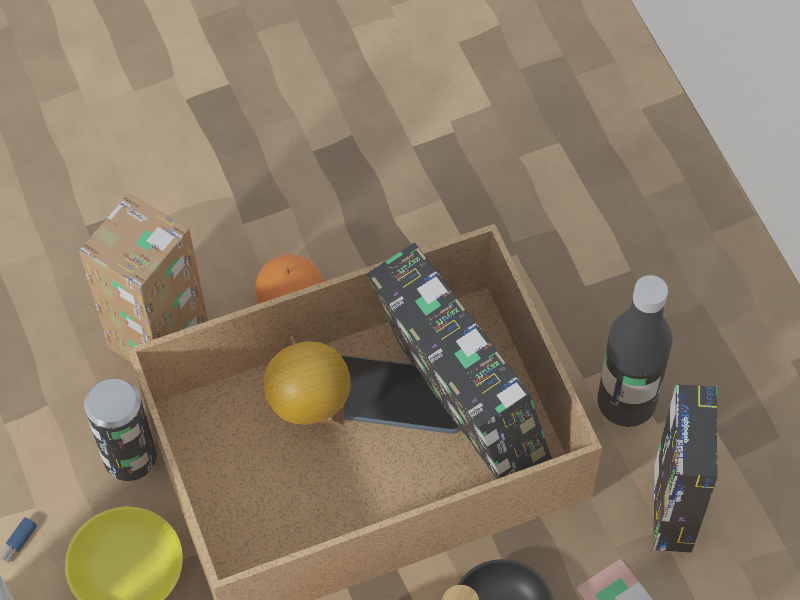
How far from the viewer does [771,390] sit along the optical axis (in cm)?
196.8

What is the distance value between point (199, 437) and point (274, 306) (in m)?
0.164

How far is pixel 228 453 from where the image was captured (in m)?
1.937

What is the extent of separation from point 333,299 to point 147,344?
190mm

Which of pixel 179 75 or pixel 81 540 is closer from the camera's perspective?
pixel 81 540

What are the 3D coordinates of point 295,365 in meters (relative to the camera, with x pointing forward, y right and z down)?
(1.827, -0.098, 0.061)

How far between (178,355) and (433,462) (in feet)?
0.896

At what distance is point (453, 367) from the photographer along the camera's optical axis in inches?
70.45

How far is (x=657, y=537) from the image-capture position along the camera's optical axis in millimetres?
1857

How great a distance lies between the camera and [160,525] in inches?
74.13

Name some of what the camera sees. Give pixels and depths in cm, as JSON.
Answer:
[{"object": "bowl", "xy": [124, 556], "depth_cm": 188.4}, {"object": "can", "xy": [120, 428], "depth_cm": 181.6}]

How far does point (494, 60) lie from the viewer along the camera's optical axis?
7.101 ft

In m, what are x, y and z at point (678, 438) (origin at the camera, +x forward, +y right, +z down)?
(1.742, 0.249, 0.124)

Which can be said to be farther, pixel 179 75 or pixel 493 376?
pixel 179 75

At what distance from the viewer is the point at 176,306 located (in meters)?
1.900

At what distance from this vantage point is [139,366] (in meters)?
1.853

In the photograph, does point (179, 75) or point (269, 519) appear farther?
point (179, 75)

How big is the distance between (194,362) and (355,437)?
17.7 centimetres
